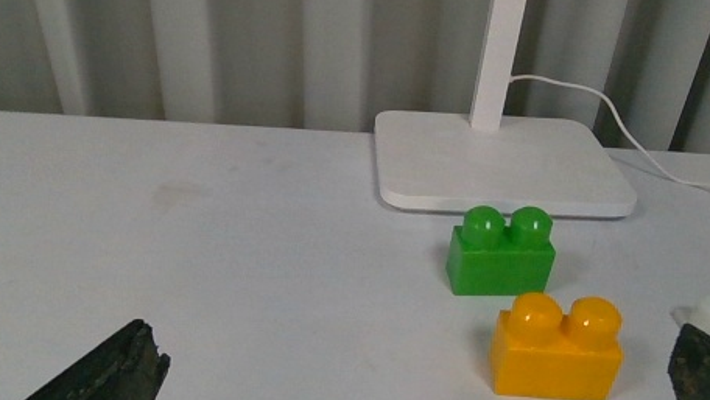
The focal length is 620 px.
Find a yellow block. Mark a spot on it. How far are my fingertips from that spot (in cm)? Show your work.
Where the fingertips would meet: at (412, 341), depth ≈ 10.2 cm
Yellow block: at (545, 355), depth ≈ 33.2 cm
Forward = object depth - fingertip depth = 33.2 - 10.2 = 23.0 cm
Right of the fingertips ≈ 9.4 cm
Down from the fingertips ≈ 5.0 cm
Total distance = √(forward² + right² + down²) = √(23.0² + 9.4² + 5.0²) = 25.3 cm
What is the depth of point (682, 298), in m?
0.436
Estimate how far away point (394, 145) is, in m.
0.575
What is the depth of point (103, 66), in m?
0.666
